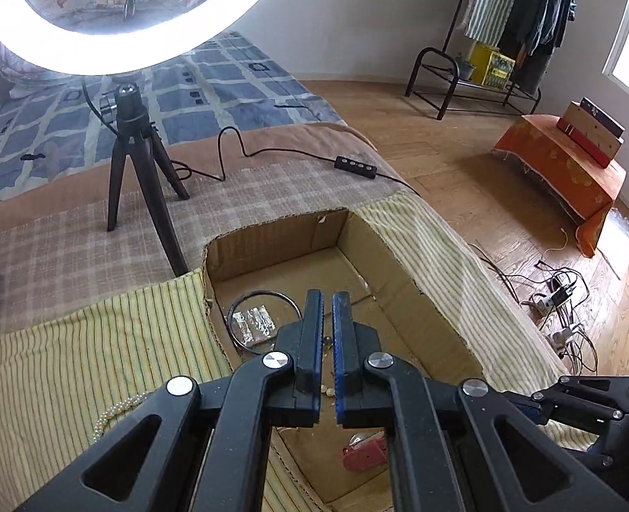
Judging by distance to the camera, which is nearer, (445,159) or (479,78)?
(445,159)

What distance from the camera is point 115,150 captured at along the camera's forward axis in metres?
0.239

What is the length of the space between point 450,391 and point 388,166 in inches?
20.13

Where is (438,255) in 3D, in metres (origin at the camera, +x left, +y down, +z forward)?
(-0.165, 0.002, 0.388)

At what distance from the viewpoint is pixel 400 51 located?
5.407ft

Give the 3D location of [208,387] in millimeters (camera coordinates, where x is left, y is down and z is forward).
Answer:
(29, 36, 75)

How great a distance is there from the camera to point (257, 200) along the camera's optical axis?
0.402 metres

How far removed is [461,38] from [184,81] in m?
1.786

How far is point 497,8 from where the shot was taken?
115.9 cm

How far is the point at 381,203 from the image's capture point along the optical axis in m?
0.427

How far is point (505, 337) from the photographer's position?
322mm

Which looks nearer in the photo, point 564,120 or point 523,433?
point 523,433

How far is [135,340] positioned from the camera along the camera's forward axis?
9.87 inches

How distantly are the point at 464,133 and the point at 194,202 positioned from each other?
1652 millimetres

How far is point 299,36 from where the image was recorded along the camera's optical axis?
1.334 meters

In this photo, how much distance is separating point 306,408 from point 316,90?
170.8cm

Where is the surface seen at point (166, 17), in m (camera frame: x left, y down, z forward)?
(0.113, -0.171, 0.155)

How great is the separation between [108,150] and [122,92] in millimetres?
335

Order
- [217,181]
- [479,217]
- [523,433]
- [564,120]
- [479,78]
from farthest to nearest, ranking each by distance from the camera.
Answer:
[479,78]
[564,120]
[479,217]
[217,181]
[523,433]

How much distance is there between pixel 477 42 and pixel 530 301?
1.723 metres

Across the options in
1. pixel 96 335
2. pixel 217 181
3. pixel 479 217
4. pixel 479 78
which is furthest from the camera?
pixel 479 78

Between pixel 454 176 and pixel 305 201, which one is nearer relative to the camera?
pixel 305 201

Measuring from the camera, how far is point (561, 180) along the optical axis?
3.601ft
